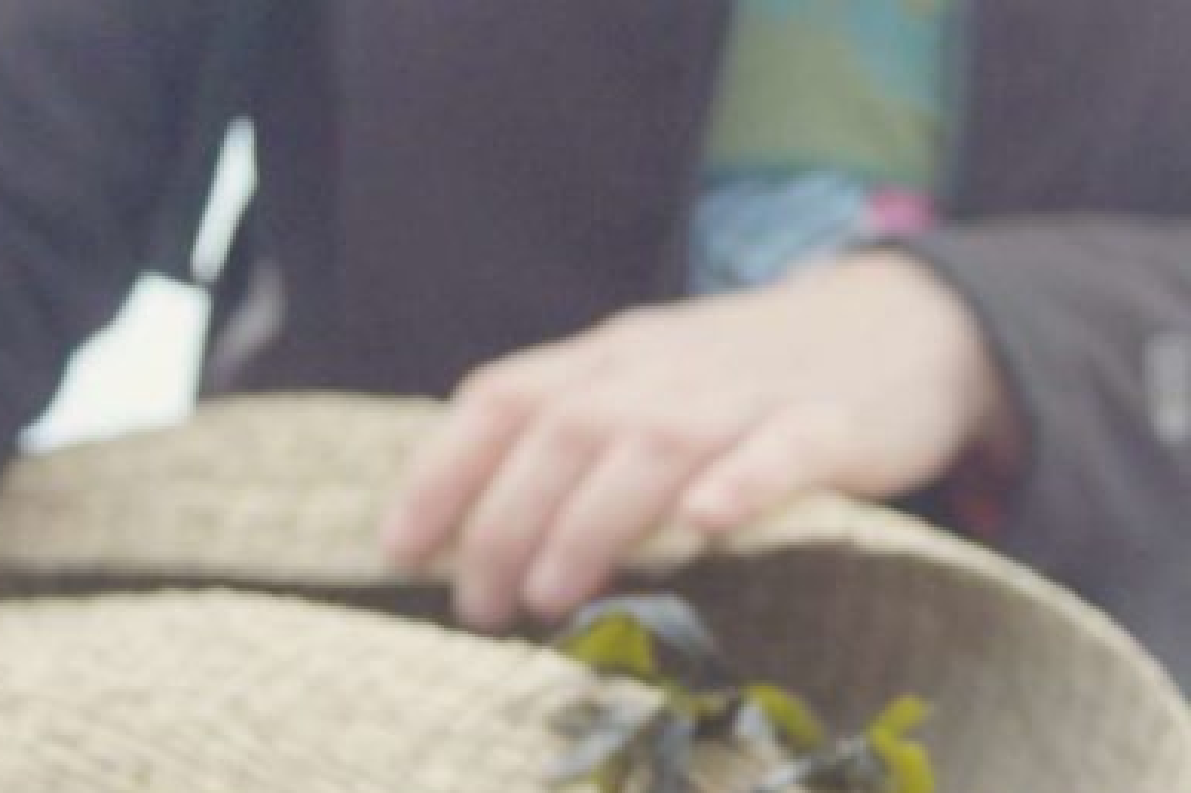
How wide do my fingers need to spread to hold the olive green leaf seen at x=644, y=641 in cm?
Around 2 cm across.
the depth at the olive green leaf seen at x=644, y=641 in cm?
Around 100 cm.
